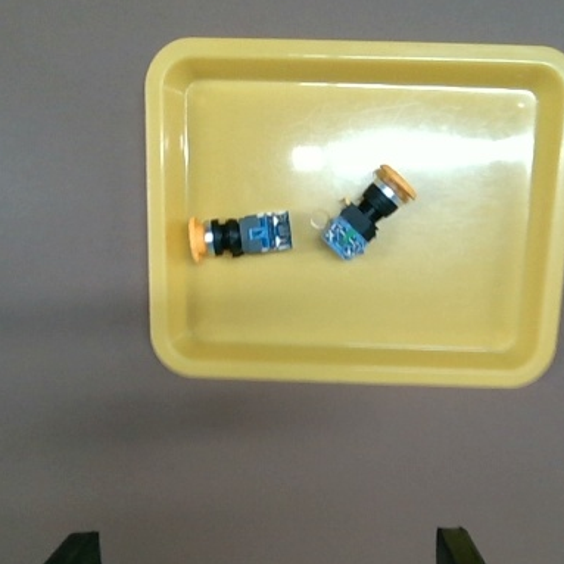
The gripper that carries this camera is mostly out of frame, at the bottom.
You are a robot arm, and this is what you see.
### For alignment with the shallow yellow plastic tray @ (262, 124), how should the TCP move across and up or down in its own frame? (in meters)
left by 0.022 / up by 0.193

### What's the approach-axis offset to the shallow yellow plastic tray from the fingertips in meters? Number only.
0.323

